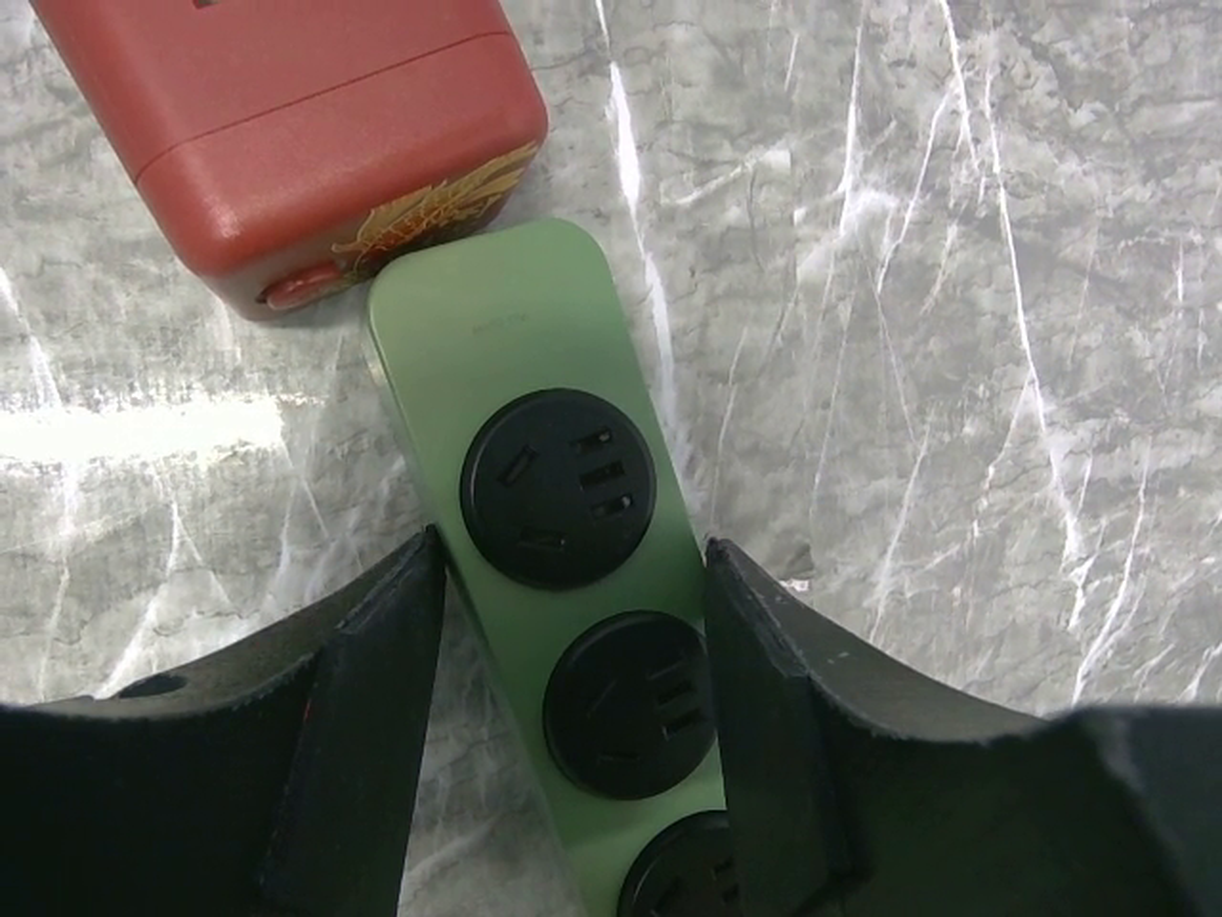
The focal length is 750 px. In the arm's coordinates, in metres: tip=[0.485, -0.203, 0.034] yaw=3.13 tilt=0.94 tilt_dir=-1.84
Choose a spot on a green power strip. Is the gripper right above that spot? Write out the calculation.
Green power strip: pixel (516, 325)
Spot straight below the gripper: (578, 552)
Gap right in the image ≈ -0.015 m
Gap up in the image ≈ 0.042 m
Image right, in the arm's axes = (cos(yaw), sin(yaw)) = (cos(3.13), sin(3.13)) = (-1.000, 0.012)
Image up, in the arm's axes = (-sin(yaw), cos(yaw)) = (-0.012, -1.000)
Move = gap right × image right + gap up × image up = -0.015 × (-1.000, 0.012) + 0.042 × (-0.012, -1.000) = (0.014, -0.042) m
New position = tip + move = (0.485, -0.203) + (0.014, -0.042) = (0.499, -0.245) m
Distance to move = √(0.014² + (-0.042)²) = 0.044 m
Lined up (within 0.02 m)? 0.044 ≥ 0.02, so no
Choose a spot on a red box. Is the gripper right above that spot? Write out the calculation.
Red box: pixel (306, 115)
Spot straight below the gripper: (578, 552)
Gap right in the image ≈ -0.050 m
Gap up in the image ≈ 0.061 m
Image right, in the arm's axes = (cos(yaw), sin(yaw)) = (cos(3.13), sin(3.13)) = (-1.000, 0.012)
Image up, in the arm's axes = (-sin(yaw), cos(yaw)) = (-0.012, -1.000)
Move = gap right × image right + gap up × image up = -0.050 × (-1.000, 0.012) + 0.061 × (-0.012, -1.000) = (0.049, -0.062) m
New position = tip + move = (0.485, -0.203) + (0.049, -0.062) = (0.534, -0.265) m
Distance to move = √(0.049² + (-0.062)²) = 0.079 m
Lined up (within 0.02 m)? 0.079 ≥ 0.02, so no
